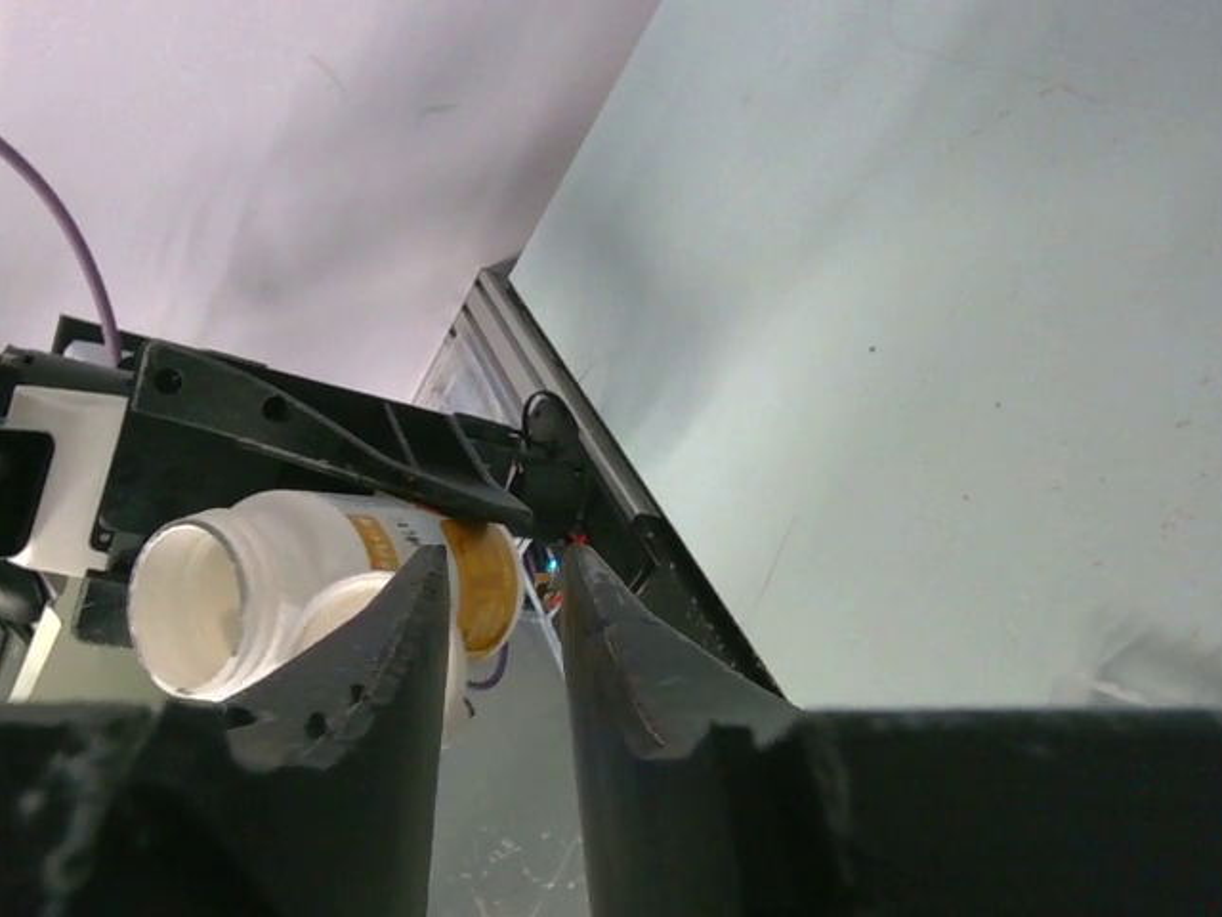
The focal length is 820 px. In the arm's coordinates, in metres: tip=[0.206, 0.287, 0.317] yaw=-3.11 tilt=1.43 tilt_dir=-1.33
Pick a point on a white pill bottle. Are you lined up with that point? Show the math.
White pill bottle: at (262, 572)
Going straight down, the gripper lands at: (1168, 701)
Gap right in the image: about -0.039 m
Gap up in the image: about 0.001 m
Image right, in the arm's axes = (cos(yaw), sin(yaw)) = (cos(-3.11), sin(-3.11)) = (-1.000, -0.032)
Image up, in the arm's axes = (-sin(yaw), cos(yaw)) = (0.032, -1.000)
Move = gap right * image right + gap up * image up = -0.039 * (-1.000, -0.032) + 0.001 * (0.032, -1.000) = (0.039, 0.000) m
New position = tip + move = (0.206, 0.287) + (0.039, 0.000) = (0.245, 0.287) m
Length of the move = sqrt(0.039^2 + 0.000^2) = 0.039 m
Lined up (within 0.02 m)? 0.039 >= 0.02, so no
